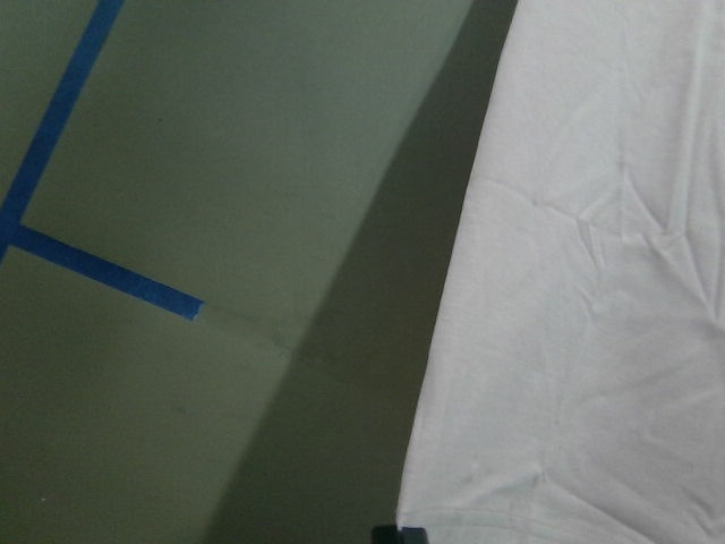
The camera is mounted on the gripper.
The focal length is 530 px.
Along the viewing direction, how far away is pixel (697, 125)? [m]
That's 0.26 m.

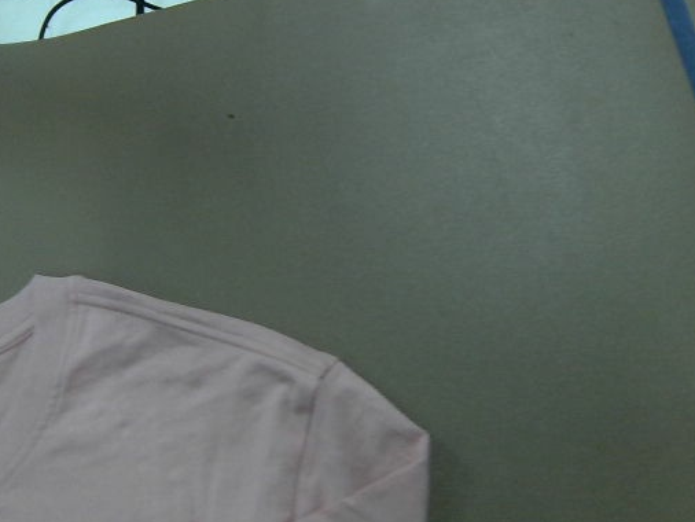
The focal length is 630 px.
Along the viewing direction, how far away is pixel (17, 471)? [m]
That's 0.28 m.

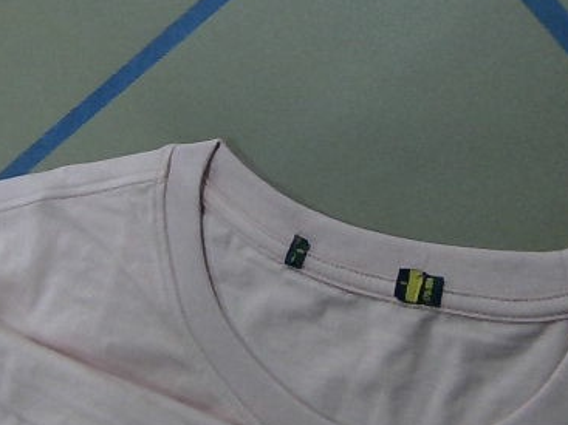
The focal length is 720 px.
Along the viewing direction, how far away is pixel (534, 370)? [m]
That's 0.25 m.

